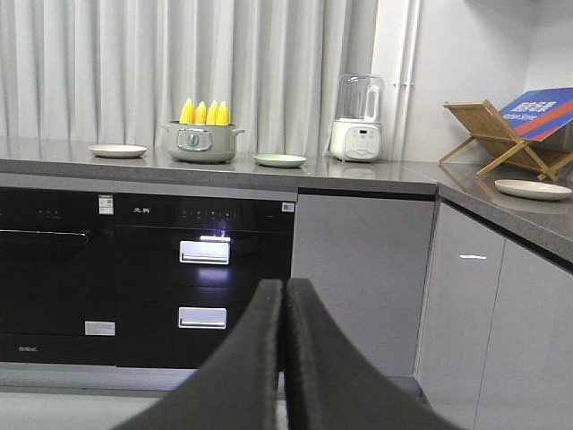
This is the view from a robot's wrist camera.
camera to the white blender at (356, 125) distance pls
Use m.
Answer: The white blender at (356, 125) appears at a camera distance of 1.836 m.
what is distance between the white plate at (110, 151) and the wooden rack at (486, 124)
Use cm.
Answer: A straight line from the white plate at (110, 151) to the wooden rack at (486, 124) would be 140.3 cm long.
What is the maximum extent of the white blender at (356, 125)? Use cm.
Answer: In real life, the white blender at (356, 125) is about 36.0 cm long.
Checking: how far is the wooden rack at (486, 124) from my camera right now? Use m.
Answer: Seen from the camera, the wooden rack at (486, 124) lies at a depth of 1.730 m.
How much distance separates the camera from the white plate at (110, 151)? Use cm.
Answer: The distance between the lens and the white plate at (110, 151) is 155.4 cm.
